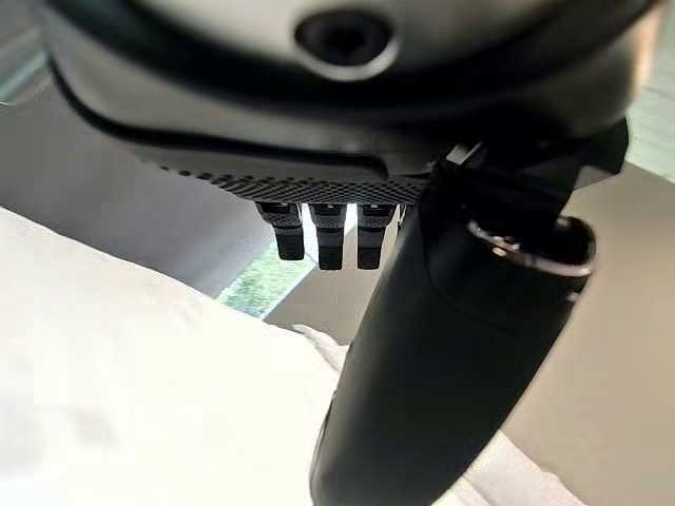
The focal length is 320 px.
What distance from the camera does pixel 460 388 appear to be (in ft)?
0.23

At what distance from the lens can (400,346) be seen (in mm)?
70

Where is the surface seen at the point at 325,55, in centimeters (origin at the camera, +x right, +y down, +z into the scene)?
(-0.4, -3.0, 4.6)

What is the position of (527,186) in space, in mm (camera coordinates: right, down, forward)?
(34, -15, 61)

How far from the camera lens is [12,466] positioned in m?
0.13

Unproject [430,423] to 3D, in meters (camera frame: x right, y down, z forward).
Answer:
(0.018, 0.037, 0.074)

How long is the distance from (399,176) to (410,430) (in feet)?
0.20

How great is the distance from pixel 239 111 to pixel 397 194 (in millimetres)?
40

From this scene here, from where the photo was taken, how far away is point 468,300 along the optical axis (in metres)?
0.06

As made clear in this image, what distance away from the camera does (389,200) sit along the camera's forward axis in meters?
0.08

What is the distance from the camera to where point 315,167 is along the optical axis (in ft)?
0.21

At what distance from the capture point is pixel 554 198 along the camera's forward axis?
0.06 meters

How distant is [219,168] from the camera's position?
0.215ft

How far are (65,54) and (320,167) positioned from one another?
0.135 feet

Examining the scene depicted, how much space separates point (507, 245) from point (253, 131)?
0.05 metres

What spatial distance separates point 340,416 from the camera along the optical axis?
0.300ft

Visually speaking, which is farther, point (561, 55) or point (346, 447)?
point (346, 447)

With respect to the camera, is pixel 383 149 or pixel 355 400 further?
pixel 355 400

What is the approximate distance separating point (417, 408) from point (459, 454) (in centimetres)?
2.0

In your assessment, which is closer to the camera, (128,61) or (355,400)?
(128,61)

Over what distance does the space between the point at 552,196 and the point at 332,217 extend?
0.343ft
